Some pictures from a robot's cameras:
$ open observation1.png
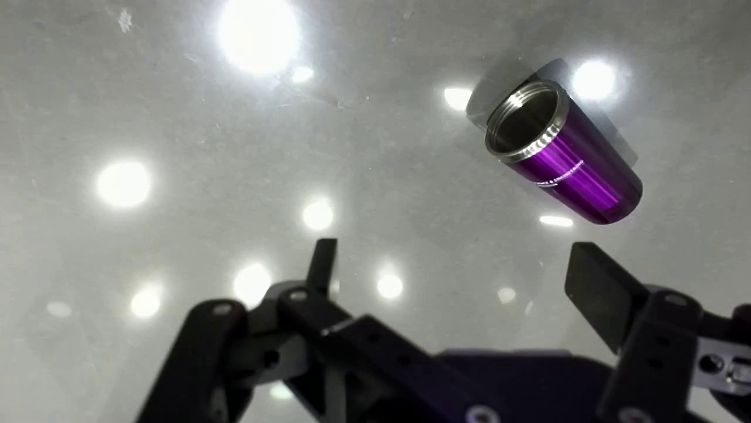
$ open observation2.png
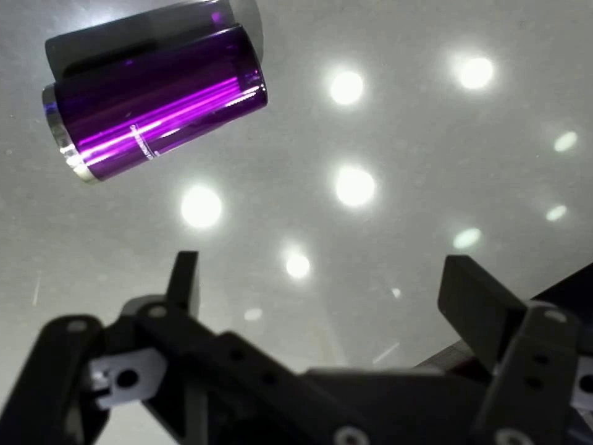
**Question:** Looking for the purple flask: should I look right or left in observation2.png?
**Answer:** Left

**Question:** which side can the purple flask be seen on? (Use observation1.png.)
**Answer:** Right

